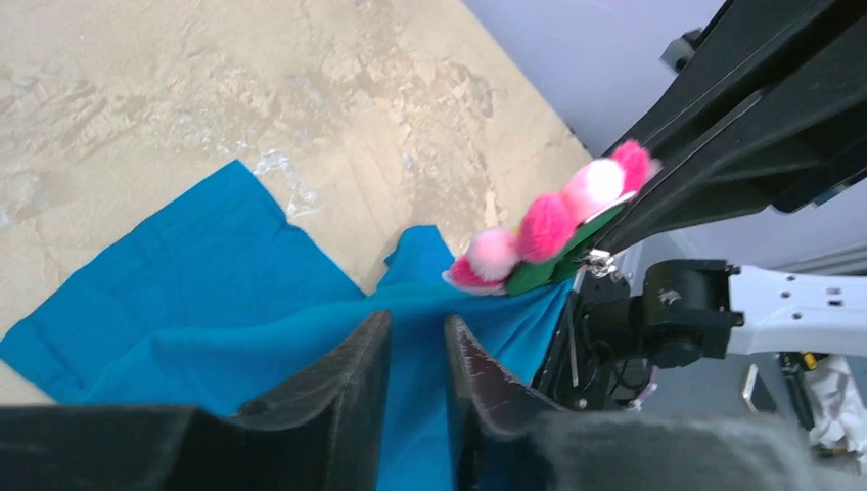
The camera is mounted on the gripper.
Prompt: Would the gripper have to move left or right to meet the brooch near (546, 227)? Reply in plain English.
Response: I'd say right.

